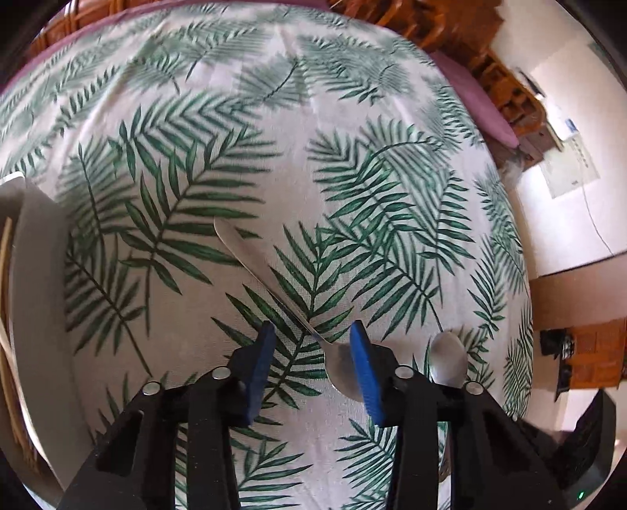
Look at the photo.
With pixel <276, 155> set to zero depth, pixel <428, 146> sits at 5.9 centimetres.
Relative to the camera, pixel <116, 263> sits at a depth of 10.8 centimetres.
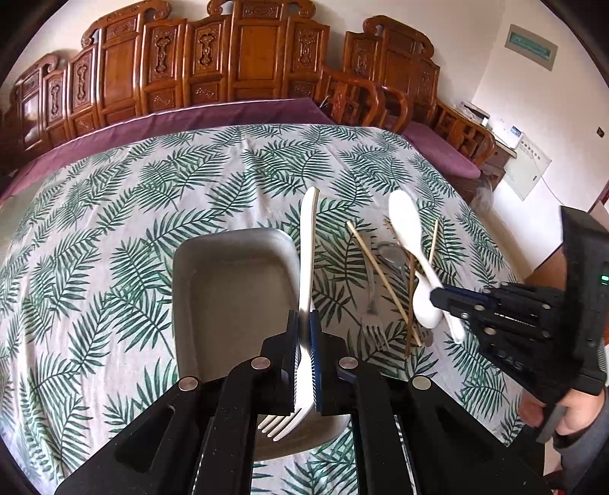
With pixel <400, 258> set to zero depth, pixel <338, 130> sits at 24.1 centimetres.
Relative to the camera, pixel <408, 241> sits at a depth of 19.4 centimetres.
